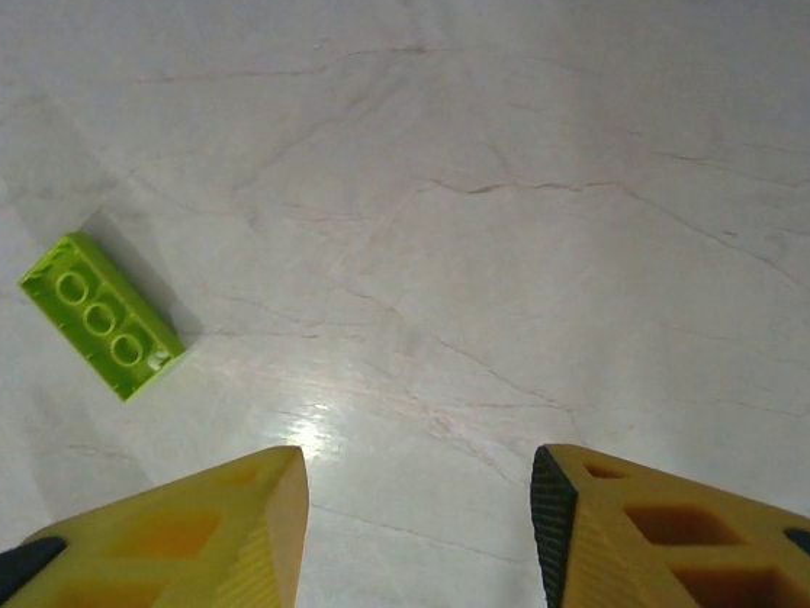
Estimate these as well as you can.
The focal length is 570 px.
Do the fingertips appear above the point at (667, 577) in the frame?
Yes.
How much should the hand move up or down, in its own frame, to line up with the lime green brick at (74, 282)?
Go 3.4 cm down.
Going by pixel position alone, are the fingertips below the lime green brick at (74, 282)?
Yes.
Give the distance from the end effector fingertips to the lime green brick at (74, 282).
Estimated at 19.1 cm.
